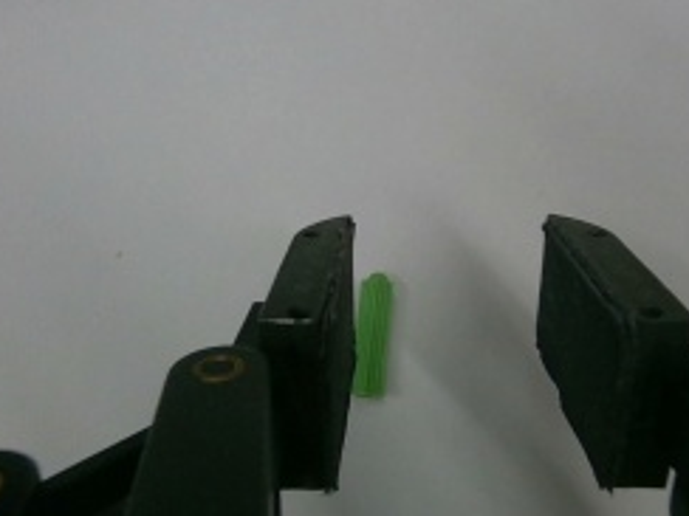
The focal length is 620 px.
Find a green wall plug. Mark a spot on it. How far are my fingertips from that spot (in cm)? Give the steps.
Where the fingertips would meet: at (445, 263), depth ~ 11.2 cm
Green wall plug: at (374, 336), depth ~ 12.8 cm
Ahead = object depth - fingertip depth = 12.8 - 11.2 = 1.6 cm
Right of the fingertips ~ -1.4 cm
Down from the fingertips ~ 1.6 cm
Total distance = sqrt(ahead**2 + right**2 + down**2) = sqrt(1.6**2 + (-1.4)**2 + 1.6**2) = 2.7 cm
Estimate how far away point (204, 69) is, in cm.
15.8
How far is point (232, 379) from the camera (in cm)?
6.7
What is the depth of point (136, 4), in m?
0.166
